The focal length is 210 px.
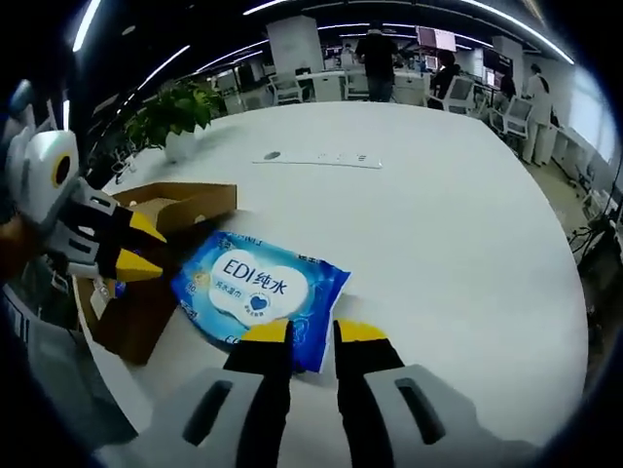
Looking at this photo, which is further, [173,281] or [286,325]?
[173,281]

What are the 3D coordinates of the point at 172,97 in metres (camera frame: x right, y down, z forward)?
(-0.468, -0.448, 0.458)

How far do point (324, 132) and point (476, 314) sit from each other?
0.542 metres

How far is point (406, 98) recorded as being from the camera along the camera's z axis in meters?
2.156

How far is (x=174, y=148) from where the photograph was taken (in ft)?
1.915

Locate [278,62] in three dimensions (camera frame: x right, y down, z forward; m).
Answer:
(-0.859, -4.317, 3.931)

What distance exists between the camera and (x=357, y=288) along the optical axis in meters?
0.207

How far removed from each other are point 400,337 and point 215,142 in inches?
31.86

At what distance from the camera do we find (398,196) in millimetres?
296

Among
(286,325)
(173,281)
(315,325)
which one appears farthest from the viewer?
(173,281)

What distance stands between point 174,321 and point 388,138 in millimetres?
562

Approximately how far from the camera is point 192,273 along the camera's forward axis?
0.199m

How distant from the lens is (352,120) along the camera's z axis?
580 millimetres

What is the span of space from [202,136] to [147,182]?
38.4 centimetres

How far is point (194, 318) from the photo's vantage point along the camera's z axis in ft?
0.563

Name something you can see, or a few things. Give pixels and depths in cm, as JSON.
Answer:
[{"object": "open cardboard box", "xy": [146, 234], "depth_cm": 15.5}]

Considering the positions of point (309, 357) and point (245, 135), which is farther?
point (245, 135)

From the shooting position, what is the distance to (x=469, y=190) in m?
0.283
